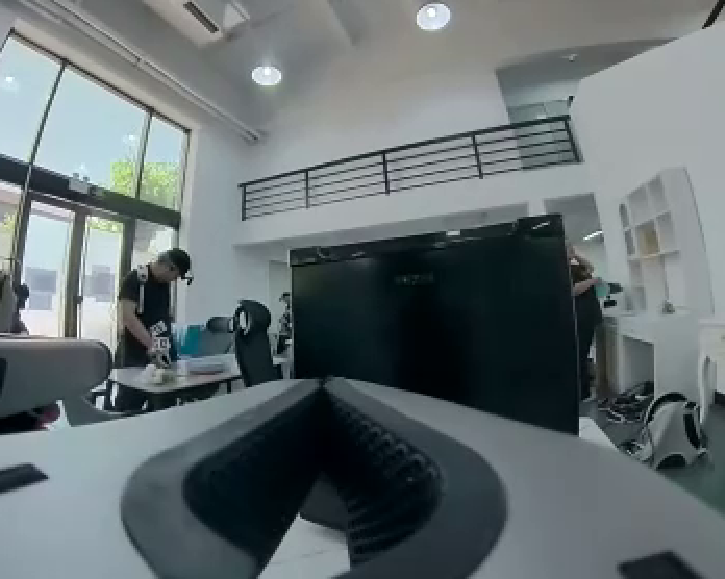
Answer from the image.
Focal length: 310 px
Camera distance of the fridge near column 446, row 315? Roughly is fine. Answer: Approximately 43cm
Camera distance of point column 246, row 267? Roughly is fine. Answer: Approximately 614cm
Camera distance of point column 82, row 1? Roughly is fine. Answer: Approximately 207cm
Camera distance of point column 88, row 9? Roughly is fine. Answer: Approximately 220cm
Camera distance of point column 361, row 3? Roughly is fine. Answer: Approximately 403cm
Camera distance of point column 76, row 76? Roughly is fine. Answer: Approximately 277cm
